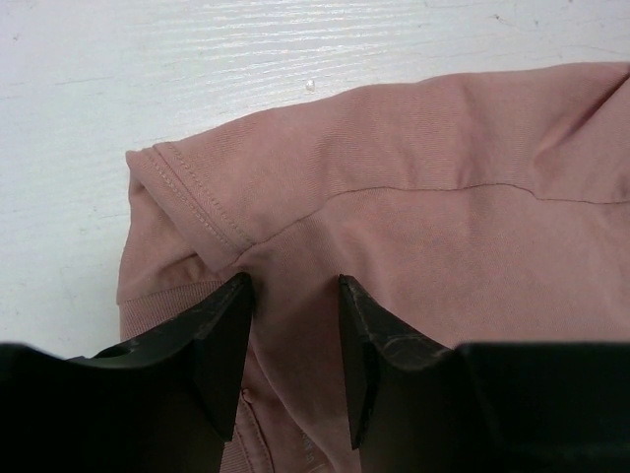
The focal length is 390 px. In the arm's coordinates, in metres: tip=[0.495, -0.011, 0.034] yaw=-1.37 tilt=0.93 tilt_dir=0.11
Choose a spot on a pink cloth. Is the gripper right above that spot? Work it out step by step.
Pink cloth: pixel (469, 194)
Going straight down, the gripper lands at: (293, 283)
Offset right in the picture ~ 0.074 m
Offset up in the picture ~ 0.036 m
Picture right, in the arm's axes = (cos(yaw), sin(yaw)) = (cos(-1.37), sin(-1.37)) = (0.199, -0.980)
Picture up, in the arm's axes = (-sin(yaw), cos(yaw)) = (0.980, 0.199)
Move = offset right * picture right + offset up * picture up = 0.074 * (0.199, -0.980) + 0.036 * (0.980, 0.199) = (0.050, -0.065) m
New position = tip + move = (0.495, -0.011) + (0.050, -0.065) = (0.545, -0.076) m
Length of the move = sqrt(0.050**2 + (-0.065)**2) = 0.082 m
Lined up (within 0.02 m)? 0.082 >= 0.02, so no
